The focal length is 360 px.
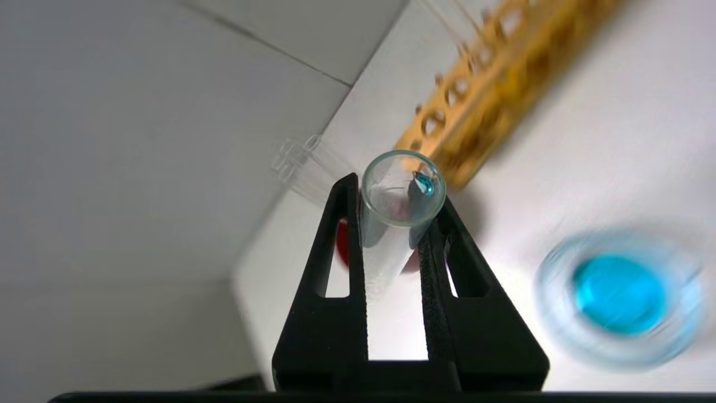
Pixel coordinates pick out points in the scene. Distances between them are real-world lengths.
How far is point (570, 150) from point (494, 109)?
0.075m

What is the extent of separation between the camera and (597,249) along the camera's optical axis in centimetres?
27.5

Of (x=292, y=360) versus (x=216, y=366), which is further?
(x=216, y=366)

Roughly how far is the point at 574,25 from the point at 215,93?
353 millimetres

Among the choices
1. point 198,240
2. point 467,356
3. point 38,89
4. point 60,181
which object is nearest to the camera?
point 467,356

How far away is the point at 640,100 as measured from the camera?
0.271m

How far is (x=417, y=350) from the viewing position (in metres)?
0.372

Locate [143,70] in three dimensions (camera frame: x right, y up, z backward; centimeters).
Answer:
(-20.5, 12.4, -34.8)

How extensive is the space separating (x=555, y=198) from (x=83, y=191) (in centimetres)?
48.5

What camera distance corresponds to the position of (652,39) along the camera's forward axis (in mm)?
271

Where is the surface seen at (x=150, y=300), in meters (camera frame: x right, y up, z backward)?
(-0.335, -0.166, -0.588)

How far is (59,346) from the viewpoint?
1.826 ft

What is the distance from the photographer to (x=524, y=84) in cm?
31.7

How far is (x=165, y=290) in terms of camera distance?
58.9 centimetres

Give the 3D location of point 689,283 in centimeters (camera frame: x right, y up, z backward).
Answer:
(22.6, -5.7, -24.1)

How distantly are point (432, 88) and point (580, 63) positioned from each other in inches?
5.64

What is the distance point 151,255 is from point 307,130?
0.291 m

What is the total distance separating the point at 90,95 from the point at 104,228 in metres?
0.185

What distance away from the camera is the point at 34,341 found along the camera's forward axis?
52.3cm

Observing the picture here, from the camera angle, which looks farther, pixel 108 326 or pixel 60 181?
pixel 108 326

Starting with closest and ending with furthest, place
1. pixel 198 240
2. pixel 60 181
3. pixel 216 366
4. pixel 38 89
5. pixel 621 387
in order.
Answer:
pixel 621 387, pixel 38 89, pixel 60 181, pixel 198 240, pixel 216 366

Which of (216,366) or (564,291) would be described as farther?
(216,366)

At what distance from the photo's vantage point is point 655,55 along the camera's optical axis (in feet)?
0.880
